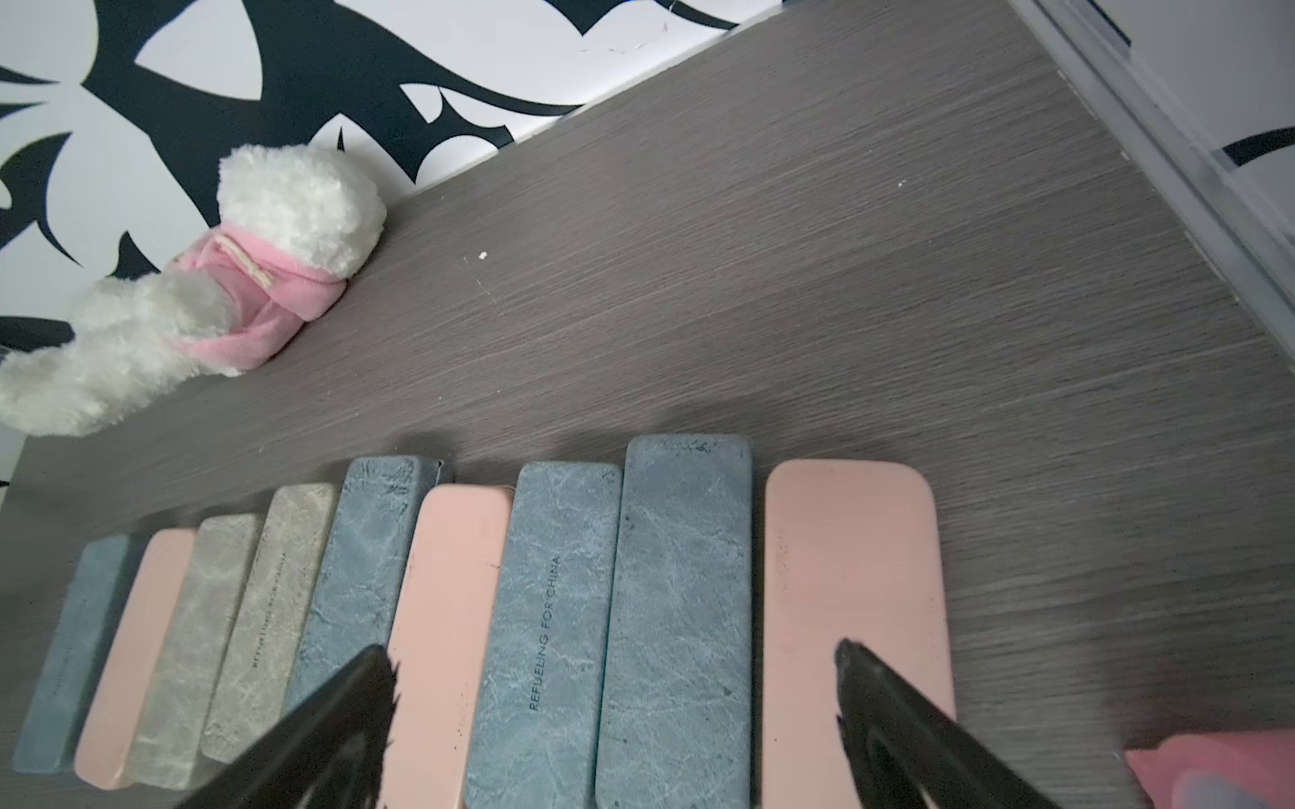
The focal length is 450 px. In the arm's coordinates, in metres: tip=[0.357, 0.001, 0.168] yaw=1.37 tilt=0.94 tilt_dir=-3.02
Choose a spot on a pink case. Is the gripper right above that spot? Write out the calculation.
Pink case: at (849, 595)
Going straight down, the gripper lands at: (738, 642)
Error right in the image ≈ 0.046 m
Error up in the image ≈ 0.018 m
Image right, in the arm's axes = (cos(yaw), sin(yaw)) = (cos(1.37), sin(1.37)) = (0.199, 0.980)
Image up, in the arm's axes = (-sin(yaw), cos(yaw)) = (-0.980, 0.199)
Move = error right × image right + error up × image up = 0.046 × (0.199, 0.980) + 0.018 × (-0.980, 0.199) = (-0.008, 0.049) m
Target = tip + move = (0.357, 0.001) + (-0.008, 0.049) = (0.349, 0.050) m
Length of the move = √((-0.008)² + 0.049²) = 0.050 m
Lined up (within 0.02 m)? 0.050 ≥ 0.02, so no
